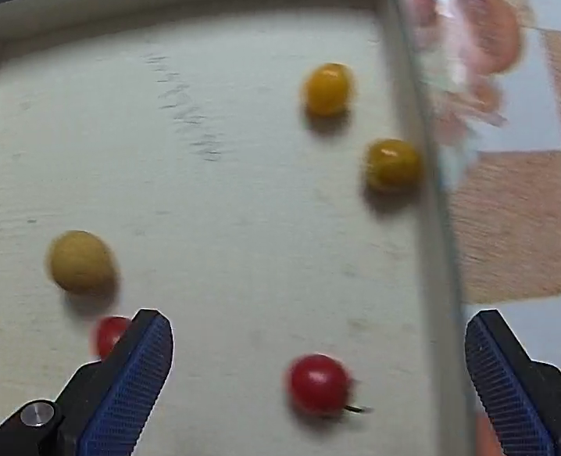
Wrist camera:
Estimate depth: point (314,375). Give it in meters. 0.163 m
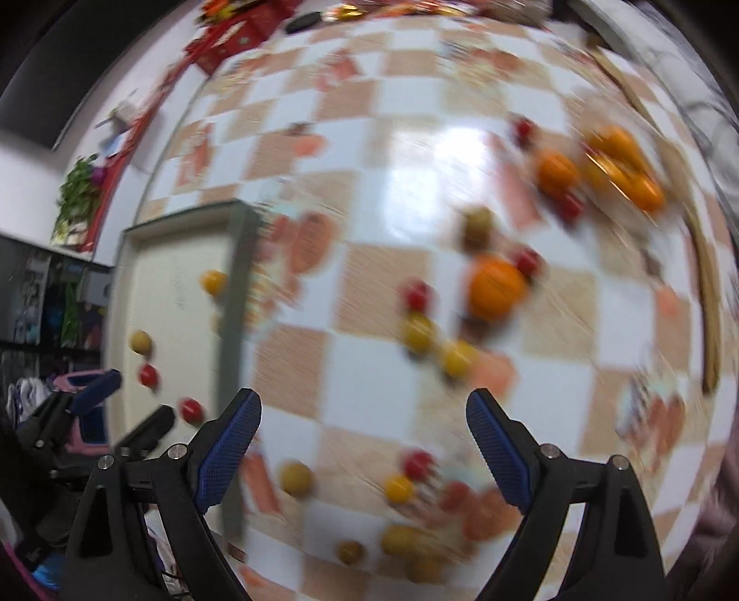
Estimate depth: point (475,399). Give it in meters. 0.099 m
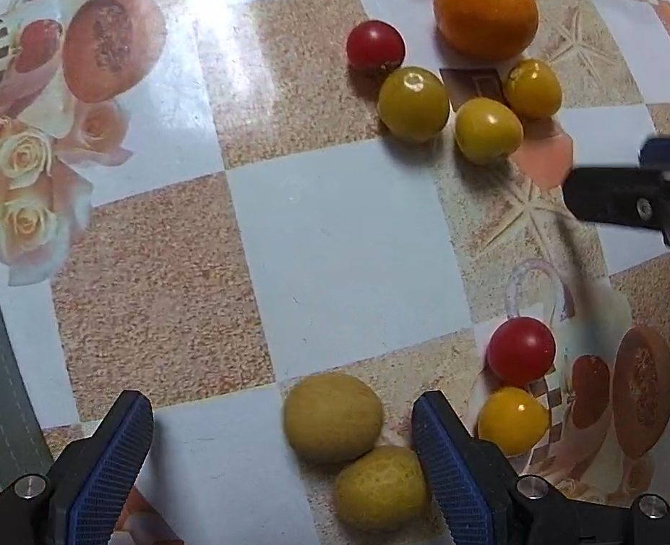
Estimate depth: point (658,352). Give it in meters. 0.148 m
